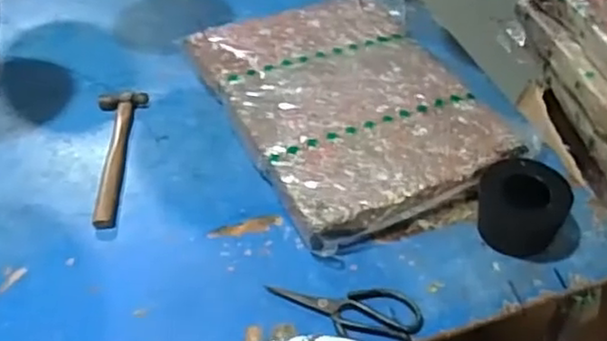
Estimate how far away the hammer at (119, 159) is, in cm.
95.6
